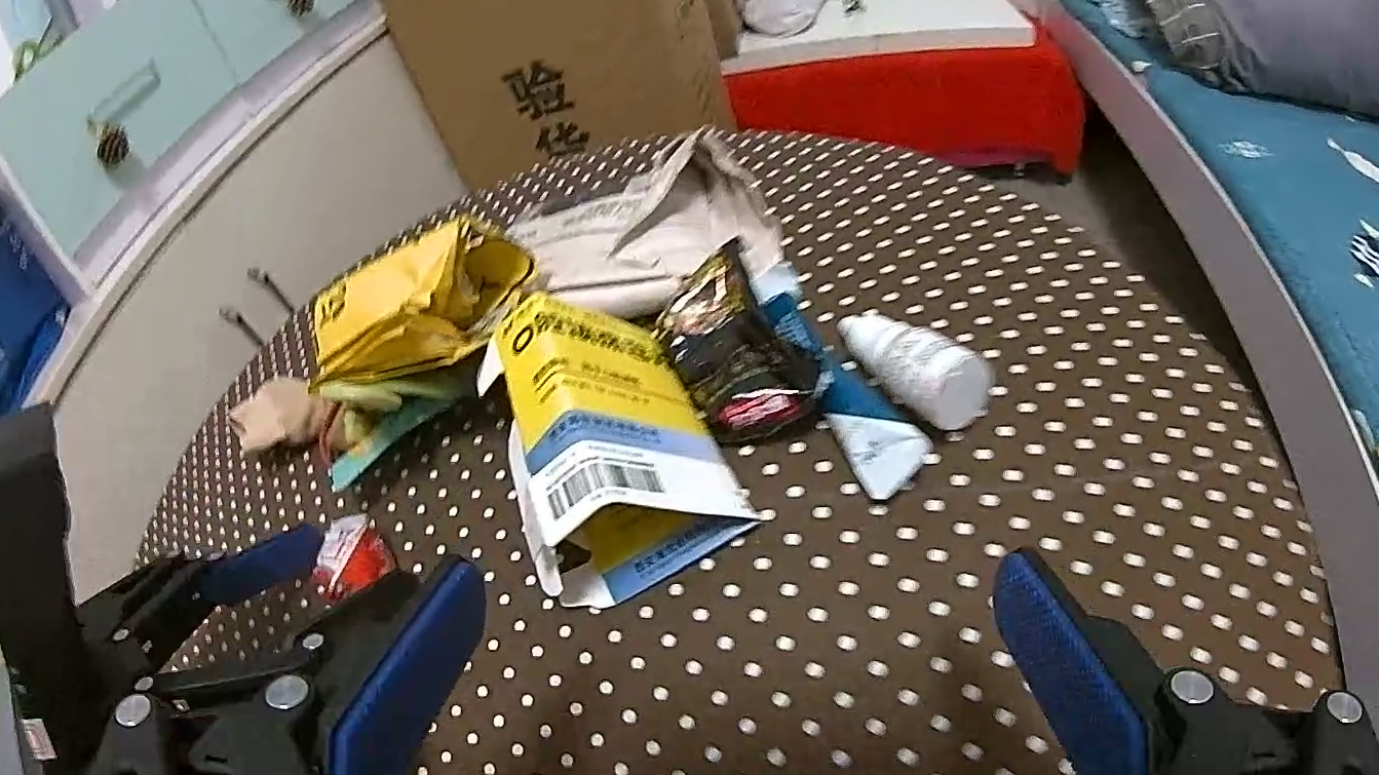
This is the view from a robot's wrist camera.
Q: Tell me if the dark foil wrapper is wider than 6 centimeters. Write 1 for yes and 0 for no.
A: 0
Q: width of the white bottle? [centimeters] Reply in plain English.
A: The real width of the white bottle is roughly 2.5 centimeters.
